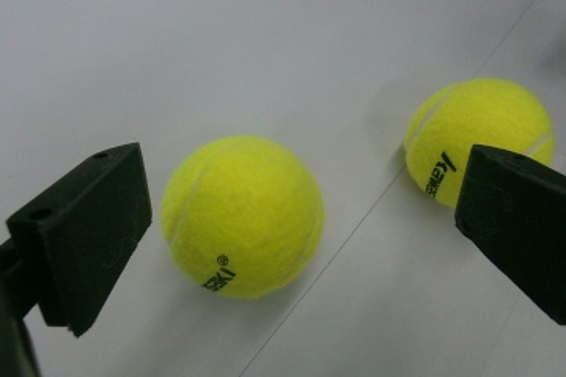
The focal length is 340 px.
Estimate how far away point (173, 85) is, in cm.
19.9
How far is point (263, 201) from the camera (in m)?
0.115
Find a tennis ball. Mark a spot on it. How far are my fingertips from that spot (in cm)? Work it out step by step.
Where the fingertips would meet: pixel (296, 173), depth ≈ 10.8 cm
Tennis ball: pixel (242, 201), depth ≈ 11.4 cm
Forward = object depth - fingertip depth = 11.4 - 10.8 = 0.6 cm
Right of the fingertips ≈ -1.8 cm
Down from the fingertips ≈ 0.9 cm
Distance = sqrt(forward^2 + right^2 + down^2) = sqrt(0.6^2 + (-1.8)^2 + 0.9^2) = 2.1 cm
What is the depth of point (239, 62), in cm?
21.2
